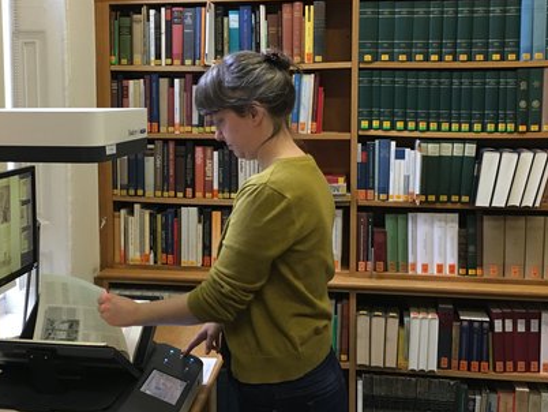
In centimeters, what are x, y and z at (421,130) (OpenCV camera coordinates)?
(60, -31, 300)

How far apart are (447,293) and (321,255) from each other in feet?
4.79

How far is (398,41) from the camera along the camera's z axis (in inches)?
116

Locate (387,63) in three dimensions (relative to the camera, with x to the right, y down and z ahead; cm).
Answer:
(46, -58, 296)

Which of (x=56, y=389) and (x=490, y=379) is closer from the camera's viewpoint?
(x=56, y=389)

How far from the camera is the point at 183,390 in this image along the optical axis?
1.74m

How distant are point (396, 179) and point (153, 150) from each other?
41.0 inches

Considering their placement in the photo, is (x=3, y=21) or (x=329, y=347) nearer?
(x=329, y=347)

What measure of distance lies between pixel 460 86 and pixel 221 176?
3.44 ft

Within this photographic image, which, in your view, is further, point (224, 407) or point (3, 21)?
point (224, 407)

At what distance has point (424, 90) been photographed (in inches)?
117

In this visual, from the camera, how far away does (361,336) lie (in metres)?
3.07

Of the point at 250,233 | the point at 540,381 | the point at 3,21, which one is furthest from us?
the point at 540,381

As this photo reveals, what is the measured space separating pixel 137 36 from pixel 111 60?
0.16 metres

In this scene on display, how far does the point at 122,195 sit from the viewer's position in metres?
3.16

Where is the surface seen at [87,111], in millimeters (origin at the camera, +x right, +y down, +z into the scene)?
(-400, -204, 1513)

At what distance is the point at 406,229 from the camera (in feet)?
10.1

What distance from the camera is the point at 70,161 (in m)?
1.52

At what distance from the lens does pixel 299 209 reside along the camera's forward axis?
1.61 metres

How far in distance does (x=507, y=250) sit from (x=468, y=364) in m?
0.49

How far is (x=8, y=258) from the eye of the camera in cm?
177

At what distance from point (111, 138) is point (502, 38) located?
1938 millimetres

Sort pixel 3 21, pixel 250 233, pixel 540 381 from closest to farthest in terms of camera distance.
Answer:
pixel 250 233
pixel 3 21
pixel 540 381
